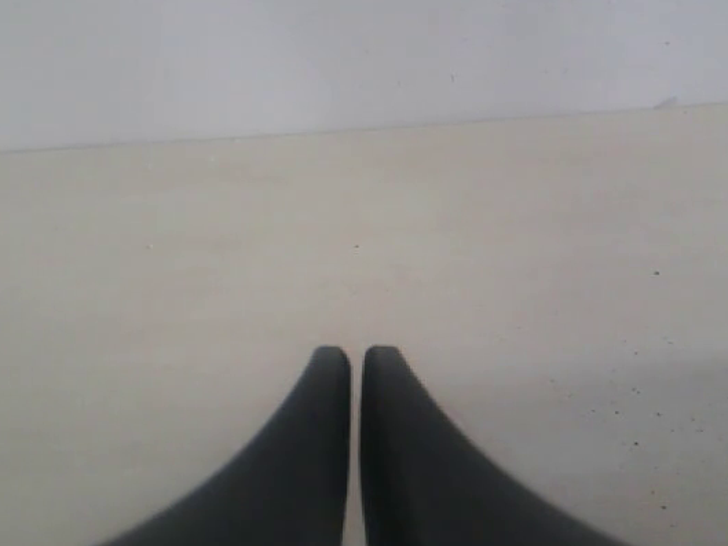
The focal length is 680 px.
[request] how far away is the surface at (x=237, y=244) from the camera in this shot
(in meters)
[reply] 0.513 meters
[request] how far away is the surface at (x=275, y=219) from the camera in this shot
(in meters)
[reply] 0.539 meters
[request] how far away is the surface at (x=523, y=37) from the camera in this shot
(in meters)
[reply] 0.639 meters
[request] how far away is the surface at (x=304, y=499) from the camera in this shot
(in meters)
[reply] 0.069 meters
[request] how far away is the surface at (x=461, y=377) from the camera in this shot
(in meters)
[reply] 0.388 meters
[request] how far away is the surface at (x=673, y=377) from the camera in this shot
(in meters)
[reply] 0.383 meters
